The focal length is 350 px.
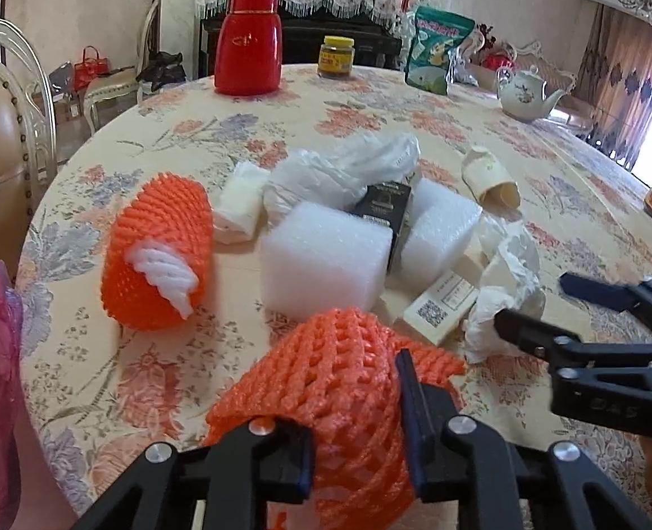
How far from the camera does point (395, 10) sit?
2270mm

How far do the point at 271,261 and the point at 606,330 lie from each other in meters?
0.30

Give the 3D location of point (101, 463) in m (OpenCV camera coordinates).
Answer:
(-0.127, 0.105, 0.136)

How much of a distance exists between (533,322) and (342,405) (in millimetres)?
123

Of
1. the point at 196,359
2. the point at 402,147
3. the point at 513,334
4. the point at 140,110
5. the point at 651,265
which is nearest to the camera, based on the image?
the point at 513,334

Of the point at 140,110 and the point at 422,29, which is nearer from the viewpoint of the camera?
the point at 140,110

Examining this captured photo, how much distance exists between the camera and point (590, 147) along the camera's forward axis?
0.82 metres

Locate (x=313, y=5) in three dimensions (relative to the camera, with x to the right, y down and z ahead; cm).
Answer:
(-14.8, -191.0, 202.9)

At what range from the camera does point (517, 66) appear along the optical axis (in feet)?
11.07

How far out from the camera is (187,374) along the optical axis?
189 millimetres

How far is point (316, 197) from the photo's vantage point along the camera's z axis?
0.26m

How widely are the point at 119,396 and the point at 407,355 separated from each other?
6.64 inches

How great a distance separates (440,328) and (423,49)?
0.86m

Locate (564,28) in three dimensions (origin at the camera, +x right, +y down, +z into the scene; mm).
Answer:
(3498, -3714, 3412)

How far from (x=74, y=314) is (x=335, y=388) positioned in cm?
22.1

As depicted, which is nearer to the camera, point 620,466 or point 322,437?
point 322,437

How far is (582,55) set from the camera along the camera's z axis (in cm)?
353.7

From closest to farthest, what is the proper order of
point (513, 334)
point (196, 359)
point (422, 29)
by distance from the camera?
point (513, 334)
point (196, 359)
point (422, 29)

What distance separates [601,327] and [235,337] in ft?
1.04

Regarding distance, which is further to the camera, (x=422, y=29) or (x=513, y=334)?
(x=422, y=29)

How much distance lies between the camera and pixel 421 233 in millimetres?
232

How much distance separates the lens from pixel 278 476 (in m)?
0.07

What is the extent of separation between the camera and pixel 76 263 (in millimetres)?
244
